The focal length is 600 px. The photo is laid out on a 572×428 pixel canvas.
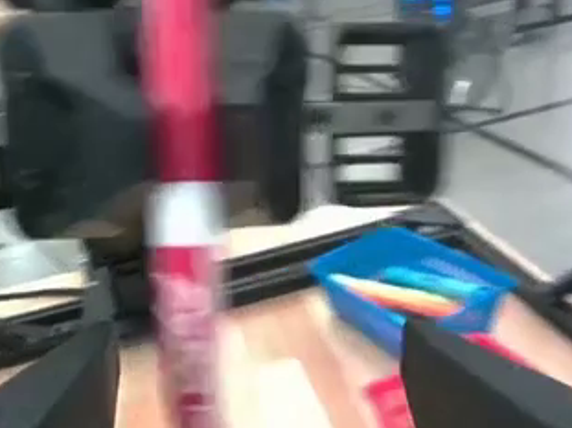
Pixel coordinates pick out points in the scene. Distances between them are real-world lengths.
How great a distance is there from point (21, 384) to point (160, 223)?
0.04m

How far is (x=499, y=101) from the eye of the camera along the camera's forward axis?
3.61m

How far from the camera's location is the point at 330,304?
0.62 m

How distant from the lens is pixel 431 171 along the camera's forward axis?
0.20m

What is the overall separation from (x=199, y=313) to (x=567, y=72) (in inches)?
167.50

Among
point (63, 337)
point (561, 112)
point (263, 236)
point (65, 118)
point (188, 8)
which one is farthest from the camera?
point (561, 112)

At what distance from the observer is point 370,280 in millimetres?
643

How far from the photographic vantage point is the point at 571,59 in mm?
4099

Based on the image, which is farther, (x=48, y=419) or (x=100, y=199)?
(x=100, y=199)

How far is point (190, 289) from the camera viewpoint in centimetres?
11.1

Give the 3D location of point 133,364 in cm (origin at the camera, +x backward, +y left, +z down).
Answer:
(-58.4, 15.5, 15.3)

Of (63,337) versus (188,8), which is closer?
(188,8)

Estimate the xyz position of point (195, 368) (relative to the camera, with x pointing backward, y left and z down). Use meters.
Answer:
(-0.112, 0.017, 0.030)

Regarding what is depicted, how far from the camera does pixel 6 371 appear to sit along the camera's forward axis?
593mm

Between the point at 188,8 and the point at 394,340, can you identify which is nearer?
the point at 188,8

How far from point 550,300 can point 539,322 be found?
0.075 ft

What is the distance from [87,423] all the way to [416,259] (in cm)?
58.0

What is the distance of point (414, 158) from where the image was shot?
203mm

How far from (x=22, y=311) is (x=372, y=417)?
43.7 centimetres

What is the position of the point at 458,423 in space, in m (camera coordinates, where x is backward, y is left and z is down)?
(-0.089, -0.025, 0.030)

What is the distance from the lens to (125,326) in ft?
2.02

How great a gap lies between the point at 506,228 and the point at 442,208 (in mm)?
1790

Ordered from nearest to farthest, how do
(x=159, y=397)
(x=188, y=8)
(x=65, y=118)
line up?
(x=188, y=8), (x=65, y=118), (x=159, y=397)
